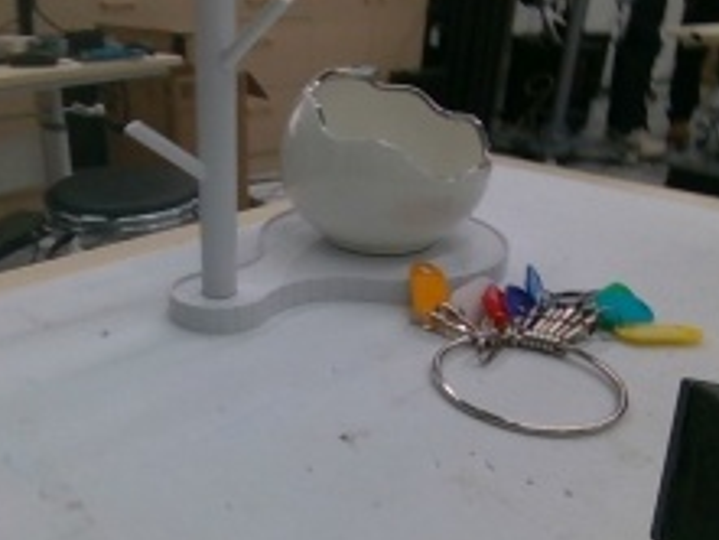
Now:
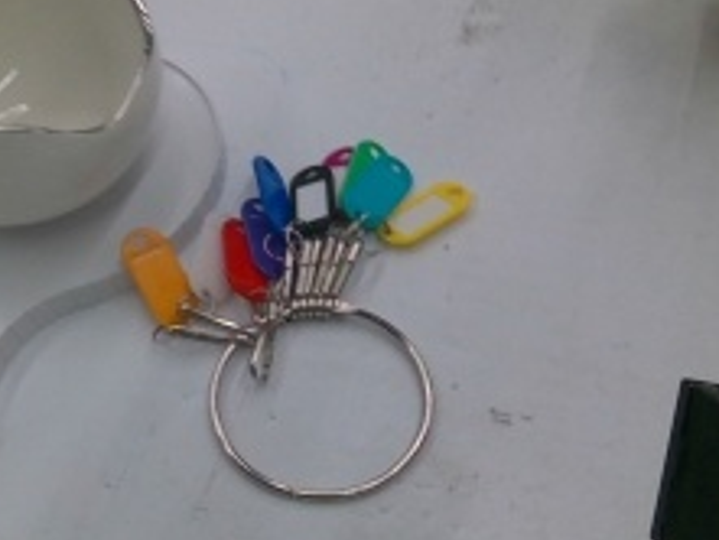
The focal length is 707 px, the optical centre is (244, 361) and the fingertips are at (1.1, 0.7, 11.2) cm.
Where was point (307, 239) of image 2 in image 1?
[552, 307]
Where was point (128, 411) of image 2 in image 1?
[369, 347]
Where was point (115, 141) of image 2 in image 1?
[436, 207]
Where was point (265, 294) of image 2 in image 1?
[505, 323]
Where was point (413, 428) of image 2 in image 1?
[599, 416]
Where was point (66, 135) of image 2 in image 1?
[415, 166]
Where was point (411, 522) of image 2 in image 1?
[578, 461]
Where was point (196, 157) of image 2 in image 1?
[483, 257]
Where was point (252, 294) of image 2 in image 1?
[495, 319]
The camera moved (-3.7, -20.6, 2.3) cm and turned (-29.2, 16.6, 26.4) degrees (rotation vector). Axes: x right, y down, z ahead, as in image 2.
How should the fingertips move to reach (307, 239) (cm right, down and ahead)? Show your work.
Same point in image 1: (552, 307)
Lens distortion: small
With the camera's turn undone = (552, 307) rotated by (29.2, -16.6, -26.4) degrees = (221, -191)
Shift in y = -191 − 239 = -430 px
Pixels from centre = -191 − 361 = -552 px
Depth = (focal length × move down − pixels from centre × move ahead) ÷ shift = (707 × (-20.6) − (-552) × 2.3) ÷ (-430) = (-14564.2 − (-1269.6)) ÷ (-430) = -13294.6 ÷ (-430) = 30.9 cm
Right of the camera = (x − centre x) × depth ÷ focal length = (307 − 244) × 30.9 ÷ 707 = 2.8 cm
Down from the camera = (y − centre y) × depth ÷ focal length = (239 − 361) × 30.9 ÷ 707 = -5.3 cm
Offset = (right, down, depth) − fingertips = (2.8, -5.3, 30.9) − (1.1, 0.7, 11.2) = (1.7, -6.0, 19.7) cm
Between the fingers? no
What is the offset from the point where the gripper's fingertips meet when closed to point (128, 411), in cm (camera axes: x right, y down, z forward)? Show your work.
Same point in image 1: (369, 347)
Lens distortion: small
With the camera's turn undone = (369, 347) rotated by (29.2, -16.6, -26.4) degrees = (53, -55)
Shift in y = -55 − 411 = -466 px
Pixels from centre = -55 − 361 = -416 px
Depth = (focal length × move down − pixels from centre × move ahead) ÷ shift = (707 × (-20.6) − (-416) × 2.3) ÷ (-466) = (-14564.2 − (-956.8)) ÷ (-466) = -13607.4 ÷ (-466) = 29.2 cm
Right of the camera = (x − centre x) × depth ÷ focal length = (128 − 244) × 29.2 ÷ 707 = -4.8 cm
Down from the camera = (y − centre y) × depth ÷ focal length = (411 − 361) × 29.2 ÷ 707 = 2.1 cm
Offset = (right, down, depth) − fingertips = (-4.8, 2.1, 29.2) − (1.1, 0.7, 11.2) = (-5.9, 1.4, 18.0) cm
Between the fingers? no
